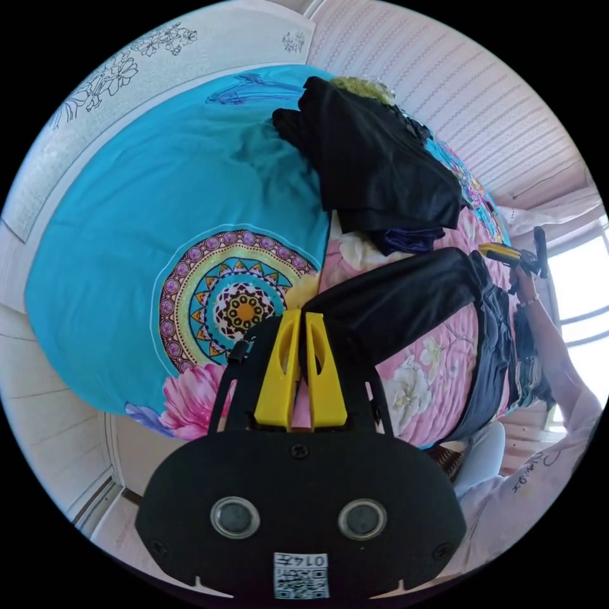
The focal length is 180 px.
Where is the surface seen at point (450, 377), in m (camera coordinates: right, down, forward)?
(0.327, 0.151, 0.310)

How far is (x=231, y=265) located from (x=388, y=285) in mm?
224

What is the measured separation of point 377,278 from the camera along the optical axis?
0.829 ft

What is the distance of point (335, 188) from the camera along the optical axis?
19.9 centimetres

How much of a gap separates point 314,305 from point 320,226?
131mm

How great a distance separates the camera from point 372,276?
25.0 centimetres

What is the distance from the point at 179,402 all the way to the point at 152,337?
0.275ft

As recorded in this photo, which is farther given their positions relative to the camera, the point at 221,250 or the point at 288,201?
the point at 288,201

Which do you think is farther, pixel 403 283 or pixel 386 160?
pixel 403 283

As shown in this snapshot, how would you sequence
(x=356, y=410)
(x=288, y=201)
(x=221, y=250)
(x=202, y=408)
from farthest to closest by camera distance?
1. (x=288, y=201)
2. (x=221, y=250)
3. (x=202, y=408)
4. (x=356, y=410)

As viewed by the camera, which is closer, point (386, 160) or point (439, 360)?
point (386, 160)

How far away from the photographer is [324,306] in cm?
22.4

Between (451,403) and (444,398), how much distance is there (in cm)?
5.2

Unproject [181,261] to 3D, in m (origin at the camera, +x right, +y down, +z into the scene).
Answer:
(-0.159, -0.062, 0.190)

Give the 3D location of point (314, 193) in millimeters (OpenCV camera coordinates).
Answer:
(15, -206, 275)

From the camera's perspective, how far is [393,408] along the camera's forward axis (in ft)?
0.781

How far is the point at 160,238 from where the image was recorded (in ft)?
0.596

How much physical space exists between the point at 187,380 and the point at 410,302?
334 mm

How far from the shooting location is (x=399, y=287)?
261 mm

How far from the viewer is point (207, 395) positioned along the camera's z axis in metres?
0.175

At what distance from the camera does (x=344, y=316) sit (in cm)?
22.8

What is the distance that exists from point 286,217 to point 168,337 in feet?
0.751

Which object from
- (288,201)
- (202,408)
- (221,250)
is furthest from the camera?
(288,201)
